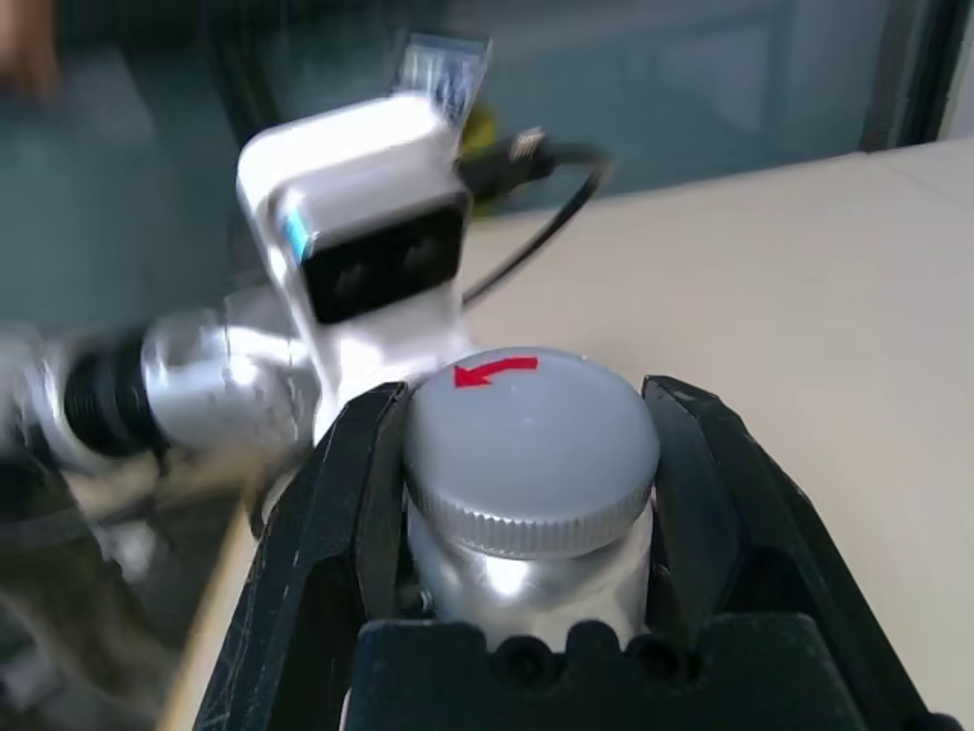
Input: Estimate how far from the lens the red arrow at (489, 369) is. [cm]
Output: 12.7 centimetres
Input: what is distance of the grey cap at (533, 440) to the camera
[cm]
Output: 10.9 centimetres
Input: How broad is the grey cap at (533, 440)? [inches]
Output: 1.8 inches
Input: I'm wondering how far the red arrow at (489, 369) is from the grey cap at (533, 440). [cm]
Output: 2.4 centimetres
